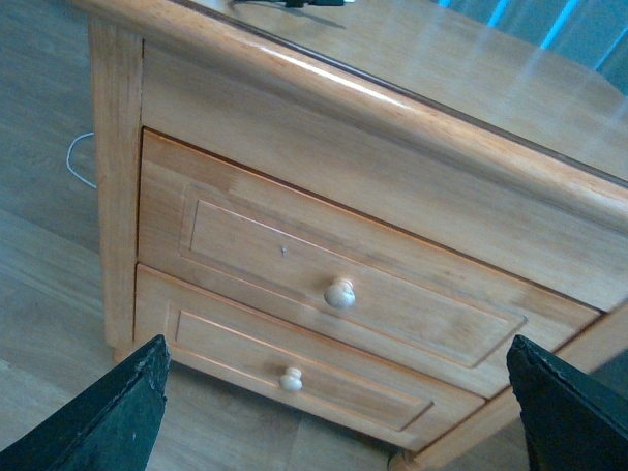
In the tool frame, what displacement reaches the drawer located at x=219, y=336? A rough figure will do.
0.09 m to the left, 0.23 m down, 0.26 m forward
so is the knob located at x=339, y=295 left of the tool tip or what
No
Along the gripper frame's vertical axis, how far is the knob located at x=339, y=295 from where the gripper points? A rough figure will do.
0.13 m down
